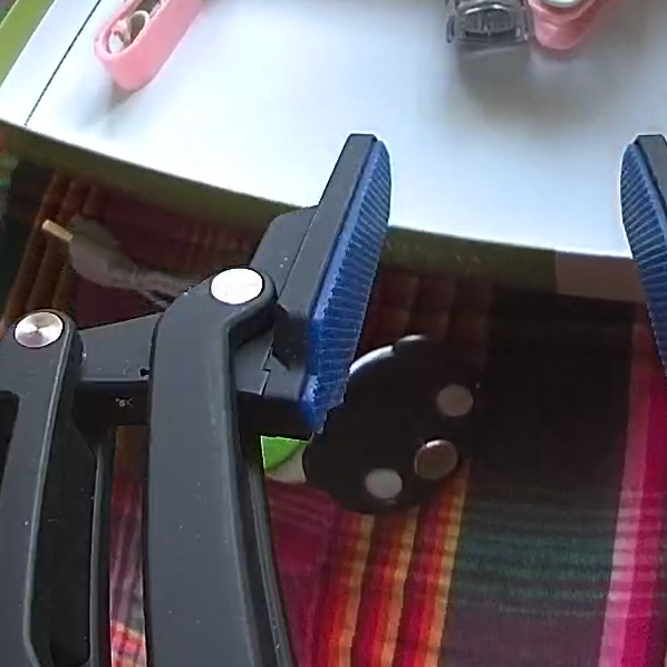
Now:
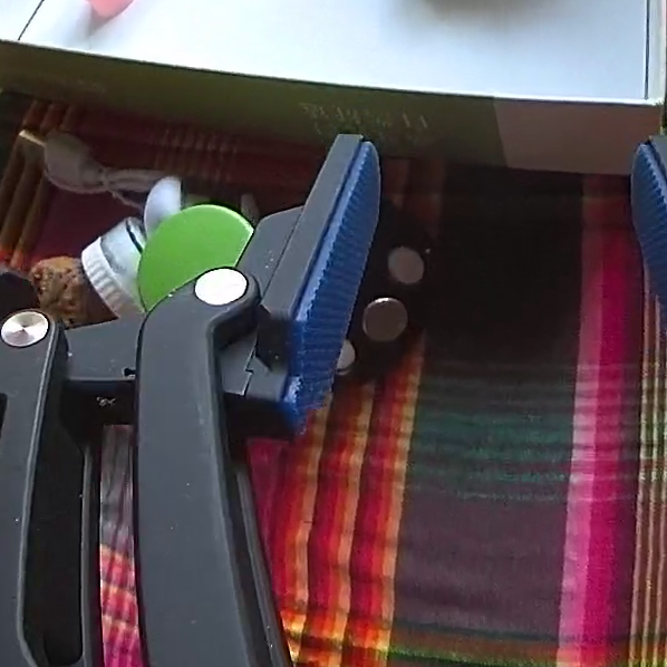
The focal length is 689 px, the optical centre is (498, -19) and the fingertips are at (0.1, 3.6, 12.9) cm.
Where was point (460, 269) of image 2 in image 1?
[505, 391]
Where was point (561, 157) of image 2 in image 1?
[615, 292]
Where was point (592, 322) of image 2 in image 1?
[637, 450]
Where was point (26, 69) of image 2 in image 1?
[43, 149]
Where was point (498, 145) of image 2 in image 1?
[551, 279]
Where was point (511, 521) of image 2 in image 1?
[549, 633]
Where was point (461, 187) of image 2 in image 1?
[508, 312]
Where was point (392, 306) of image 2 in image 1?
[442, 448]
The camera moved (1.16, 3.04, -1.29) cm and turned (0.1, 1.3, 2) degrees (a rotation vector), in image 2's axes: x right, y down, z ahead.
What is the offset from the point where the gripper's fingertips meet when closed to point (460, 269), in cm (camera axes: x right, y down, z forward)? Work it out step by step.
Match in image 1: (505, 391)
Lens distortion: too large to triangulate
Depth ≈ 15.9 cm
Right of the camera ≈ -1.0 cm
Down from the camera ≈ 7.1 cm
Offset = (right, down, depth) - fingertips = (-1.0, 7.1, 15.9) - (0.1, 3.6, 12.9) = (-1.1, 3.5, 3.0) cm
Would closing now pinch that exact spot? no
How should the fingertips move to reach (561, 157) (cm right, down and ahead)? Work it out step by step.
Match in image 1: (615, 292)
Lens distortion: too large to triangulate
Depth ≈ 16.4 cm
Right of the camera = (x - centre x) · depth / focal length = (561 - 498) · 16.4 / 689 = 1.5 cm
Down from the camera = (y - centre y) · depth / focal length = (157 - (-19)) · 16.4 / 689 = 4.2 cm
Offset = (right, down, depth) - fingertips = (1.5, 4.2, 16.4) - (0.1, 3.6, 12.9) = (1.4, 0.6, 3.5) cm
Would closing now pinch that exact spot? no
